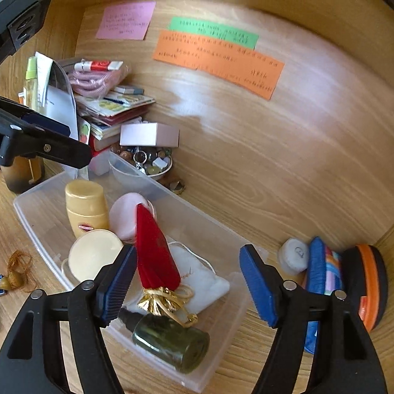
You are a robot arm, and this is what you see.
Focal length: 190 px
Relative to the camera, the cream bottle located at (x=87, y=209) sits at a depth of 14.8 centimeters.
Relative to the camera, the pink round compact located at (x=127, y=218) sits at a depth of 20.4 centimeters.
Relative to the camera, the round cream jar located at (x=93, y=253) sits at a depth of 13.5 centimeters.
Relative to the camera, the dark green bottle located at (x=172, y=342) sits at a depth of 10.6 centimeters.
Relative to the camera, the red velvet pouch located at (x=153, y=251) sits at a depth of 14.6 centimeters.
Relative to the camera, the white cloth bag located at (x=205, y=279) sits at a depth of 18.9 centimeters.
